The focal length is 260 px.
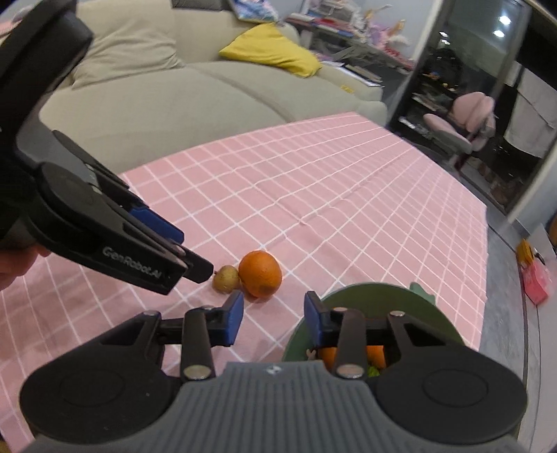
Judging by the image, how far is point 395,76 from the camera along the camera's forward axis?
2.07m

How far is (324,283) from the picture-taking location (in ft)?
0.99

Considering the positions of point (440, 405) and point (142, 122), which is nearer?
point (440, 405)

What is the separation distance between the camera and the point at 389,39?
6.167 ft

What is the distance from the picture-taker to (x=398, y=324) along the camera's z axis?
0.273 feet

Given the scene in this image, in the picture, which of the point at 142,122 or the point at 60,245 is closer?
the point at 60,245

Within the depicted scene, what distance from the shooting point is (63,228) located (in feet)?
0.24

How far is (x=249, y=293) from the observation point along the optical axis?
0.27 metres

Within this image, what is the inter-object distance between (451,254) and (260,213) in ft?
1.22

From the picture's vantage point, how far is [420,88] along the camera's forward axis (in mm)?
2029

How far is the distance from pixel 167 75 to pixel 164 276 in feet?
2.71

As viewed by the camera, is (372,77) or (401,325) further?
(372,77)

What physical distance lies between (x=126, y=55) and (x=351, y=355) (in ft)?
3.14

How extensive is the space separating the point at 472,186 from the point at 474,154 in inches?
29.36

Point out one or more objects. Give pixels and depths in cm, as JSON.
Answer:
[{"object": "kiwi", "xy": [226, 278], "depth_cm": 25.1}, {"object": "pink chair", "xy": [460, 122], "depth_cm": 167.0}, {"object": "bowl", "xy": [362, 296], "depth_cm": 21.2}]

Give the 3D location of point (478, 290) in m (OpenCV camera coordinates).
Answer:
(0.381, 0.103, 0.371)

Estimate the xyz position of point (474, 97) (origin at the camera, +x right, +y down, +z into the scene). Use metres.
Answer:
(1.648, -1.136, 1.447)

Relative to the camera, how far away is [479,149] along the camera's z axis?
5.115 feet
